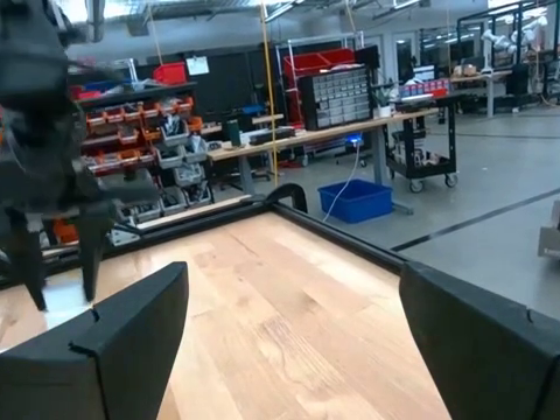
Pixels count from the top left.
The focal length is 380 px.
I need to know if point (39, 43) is closer than 52 centimetres to the camera. (Y/N)

Y

I'm wondering how far point (496, 152) is from point (336, 201). (Unit: cm)

240 centimetres

Please report how much more distance separates the camera from point (496, 152) than from point (399, 197). (Unit: cm)

97 centimetres

Guess how far point (173, 100) is from the lens. (Unit: cm)

224 centimetres

What depth does the camera see point (336, 201) at? (Unit: cm)

297 centimetres

checking depth order, point (42, 88) or point (460, 232) nearer the camera?

Point (42, 88)

